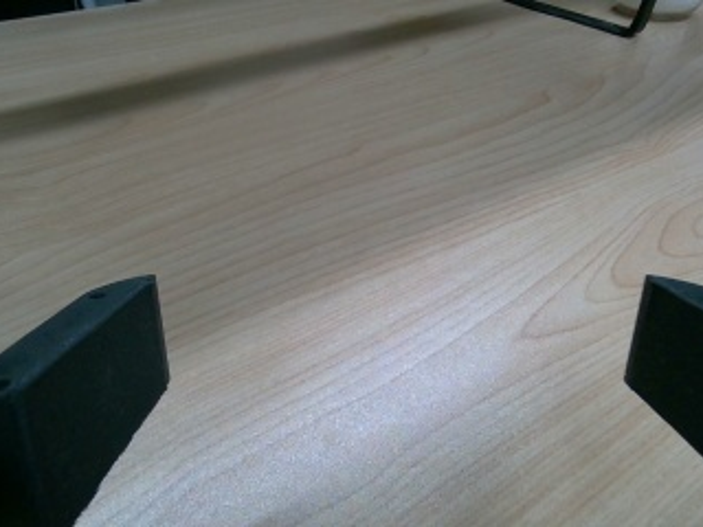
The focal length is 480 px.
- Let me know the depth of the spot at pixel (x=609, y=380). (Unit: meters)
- The spot at pixel (x=609, y=380) appears at a camera distance of 0.160 meters.
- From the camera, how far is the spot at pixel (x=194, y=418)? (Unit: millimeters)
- The spot at pixel (x=194, y=418) is at a depth of 151 millimeters.
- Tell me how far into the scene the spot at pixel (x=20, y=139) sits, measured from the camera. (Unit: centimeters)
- Along the camera's viewing axis, the spot at pixel (x=20, y=139) is 31.6 centimeters out.
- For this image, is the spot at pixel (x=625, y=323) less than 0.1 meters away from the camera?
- nope
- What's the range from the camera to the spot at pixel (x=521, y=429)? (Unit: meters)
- The z-distance from the camera to the spot at pixel (x=521, y=429) is 0.146 meters.
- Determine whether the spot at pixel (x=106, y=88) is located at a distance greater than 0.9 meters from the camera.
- nope
